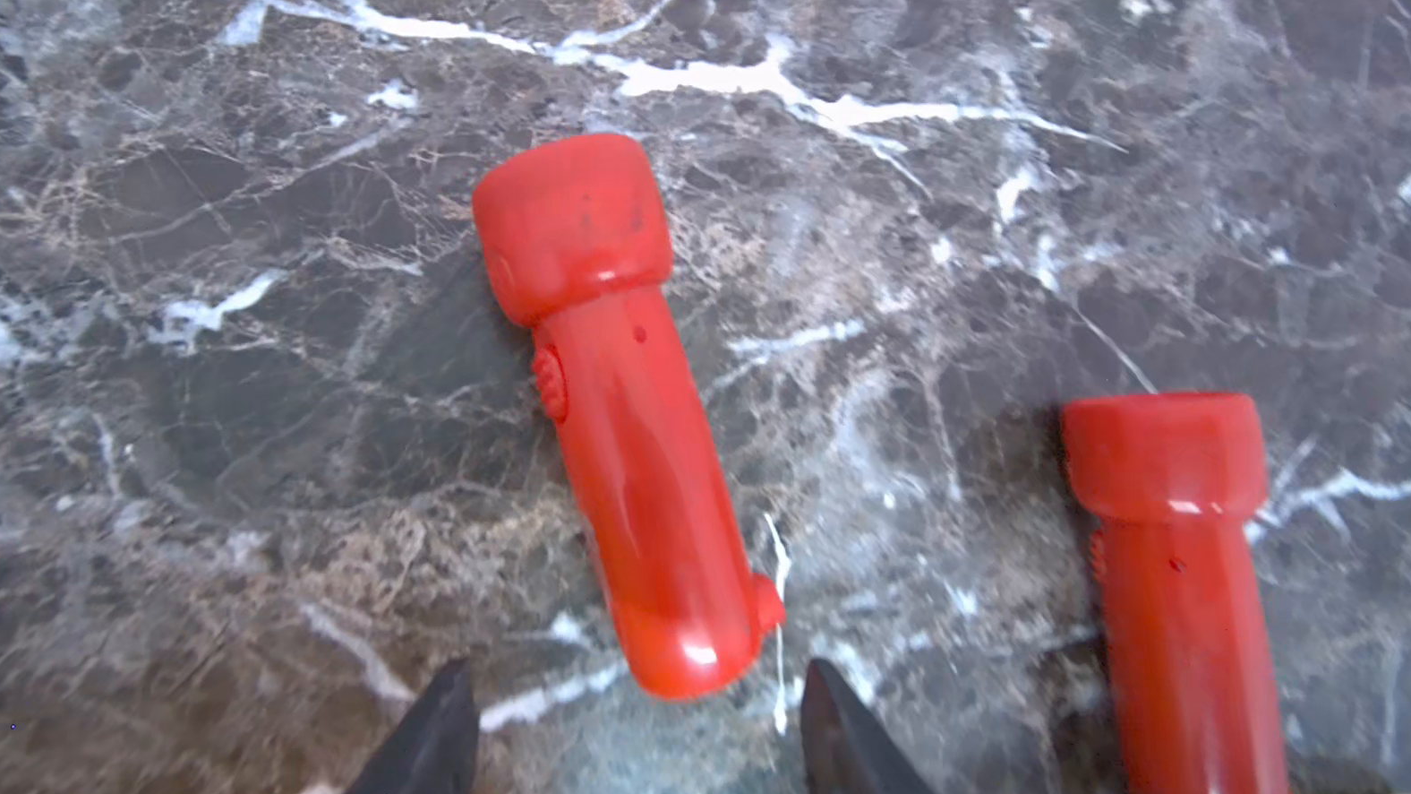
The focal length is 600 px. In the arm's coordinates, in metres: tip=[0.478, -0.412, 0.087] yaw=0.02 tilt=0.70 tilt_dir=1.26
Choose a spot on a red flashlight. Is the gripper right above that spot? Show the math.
Red flashlight: pixel (1167, 456)
Where the gripper would land: (573, 601)
Gap right in the picture: about 0.162 m
Gap up in the picture: about 0.034 m
Picture right, in the arm's axes = (cos(yaw), sin(yaw)) = (cos(0.02), sin(0.02)) = (1.000, 0.020)
Picture up, in the arm's axes = (-sin(yaw), cos(yaw)) = (-0.020, 1.000)
Move = gap right * picture right + gap up * picture up = 0.162 * (1.000, 0.020) + 0.034 * (-0.020, 1.000) = (0.161, 0.037) m
Target = tip + move = (0.478, -0.412) + (0.161, 0.037) = (0.639, -0.375) m
Distance to move = sqrt(0.161^2 + 0.037^2) = 0.165 m
Lined up (within 0.02 m)? 0.165 >= 0.02, so no
